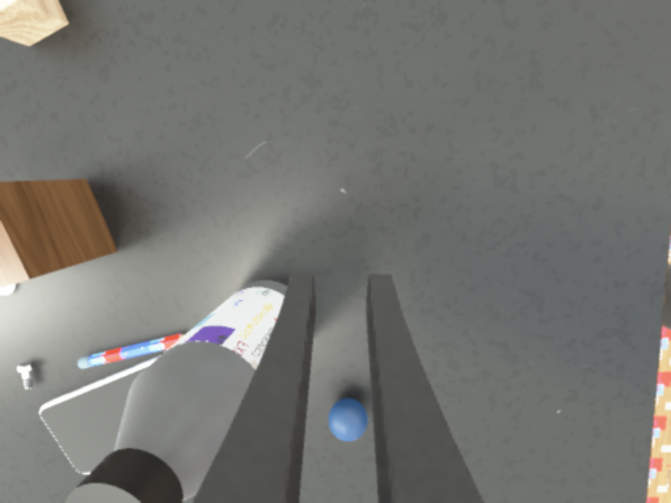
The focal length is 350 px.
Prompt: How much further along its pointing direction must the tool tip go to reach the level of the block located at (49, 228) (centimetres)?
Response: Approximately 9.3 centimetres.

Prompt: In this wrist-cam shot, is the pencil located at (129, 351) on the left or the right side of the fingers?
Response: Left.

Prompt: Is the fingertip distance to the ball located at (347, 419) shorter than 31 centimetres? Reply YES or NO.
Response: YES.

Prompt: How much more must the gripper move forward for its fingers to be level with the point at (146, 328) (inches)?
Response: Approximately 3.9 inches.

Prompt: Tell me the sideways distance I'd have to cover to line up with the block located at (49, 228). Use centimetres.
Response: 16.8 centimetres left.

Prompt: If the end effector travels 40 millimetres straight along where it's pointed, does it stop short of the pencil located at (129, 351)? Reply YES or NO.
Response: YES.

